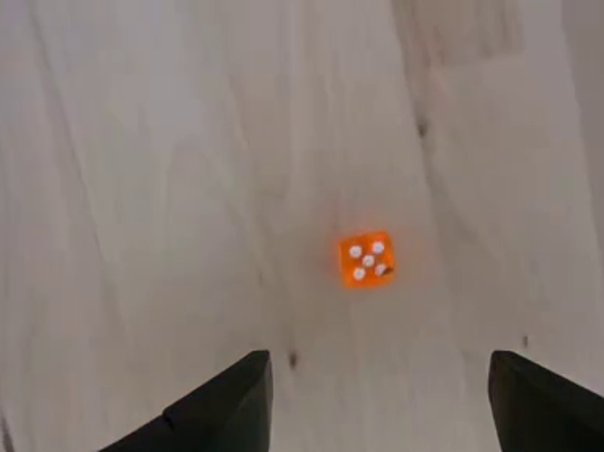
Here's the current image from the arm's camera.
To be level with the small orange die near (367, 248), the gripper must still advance 44 millimeters.
